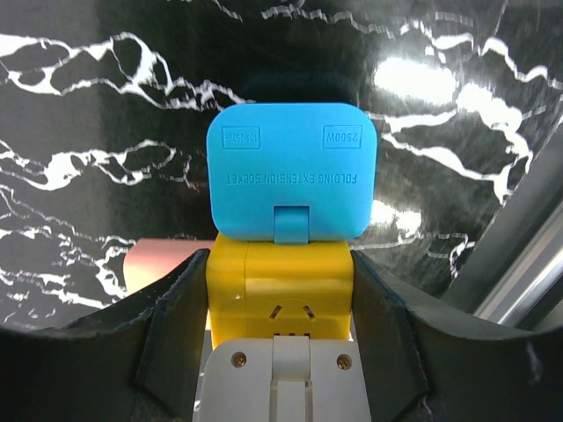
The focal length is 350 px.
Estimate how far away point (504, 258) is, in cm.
21.4
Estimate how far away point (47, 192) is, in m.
0.194
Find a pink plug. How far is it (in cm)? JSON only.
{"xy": [163, 259], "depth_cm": 16.4}
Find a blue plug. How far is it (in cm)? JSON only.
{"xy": [292, 171], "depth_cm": 12.5}
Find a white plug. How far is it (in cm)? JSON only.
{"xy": [281, 377], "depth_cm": 11.8}
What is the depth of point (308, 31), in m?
0.142
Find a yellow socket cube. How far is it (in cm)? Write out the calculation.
Pixel: (264, 289)
Opposite edges: (208, 292), (353, 281)
Size in the image = √((353 − 208)² + (292 − 281)²) = 145 px
Real size ≈ 5.5 cm
Depth = focal length × real size / size in the image = 350 × 5.5 / 145 = 13.3 cm
